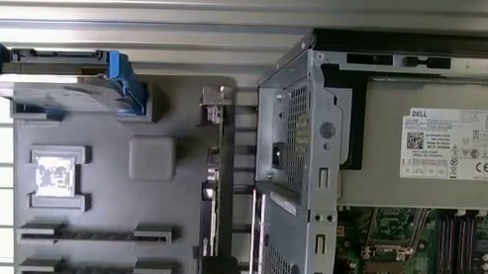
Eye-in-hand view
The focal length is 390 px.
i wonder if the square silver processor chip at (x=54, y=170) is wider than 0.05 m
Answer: No
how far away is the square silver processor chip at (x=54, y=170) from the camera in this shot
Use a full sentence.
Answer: The z-distance from the camera to the square silver processor chip at (x=54, y=170) is 36.8 cm.
